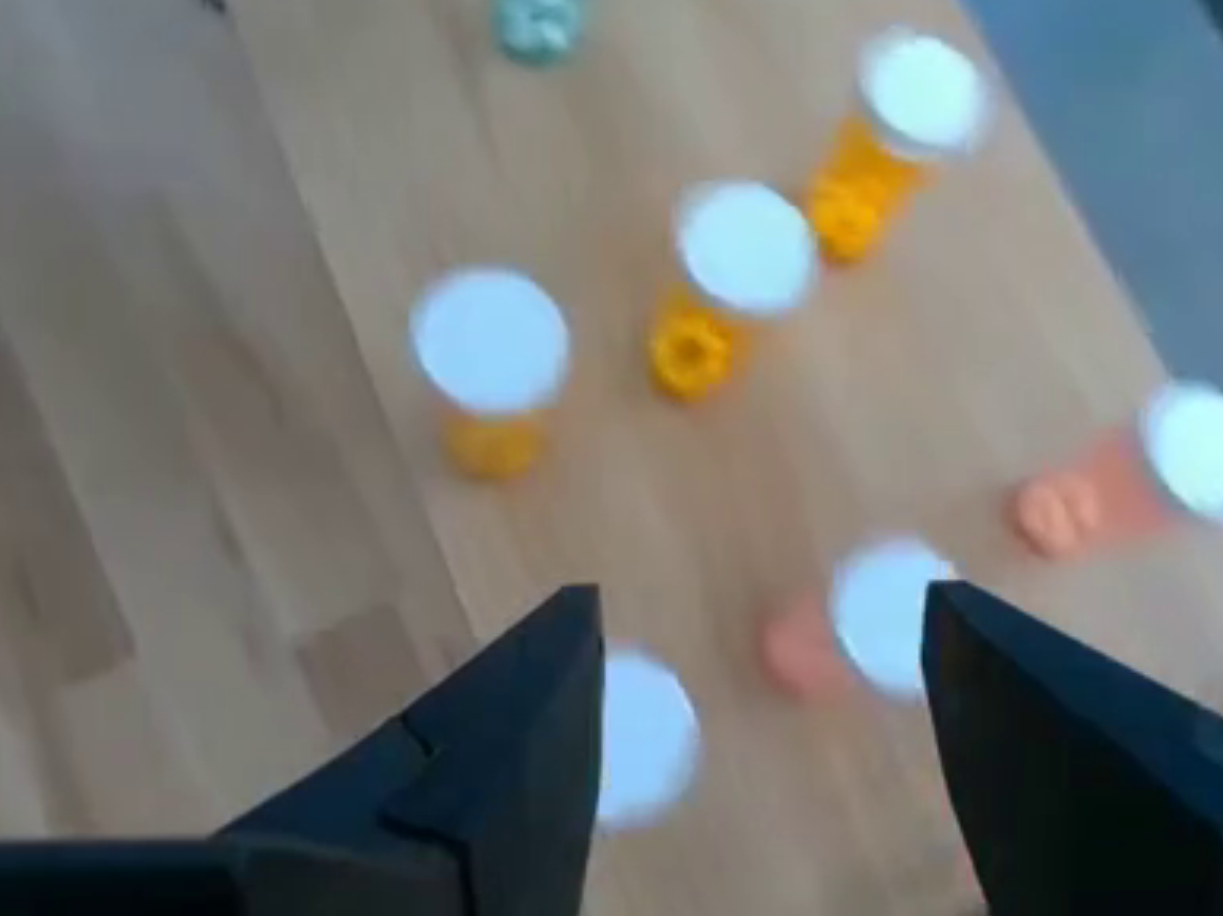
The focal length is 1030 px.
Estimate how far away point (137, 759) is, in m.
0.34
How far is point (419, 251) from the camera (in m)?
0.25
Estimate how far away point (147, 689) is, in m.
0.34
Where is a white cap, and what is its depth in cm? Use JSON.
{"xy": [489, 334], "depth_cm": 18.8}
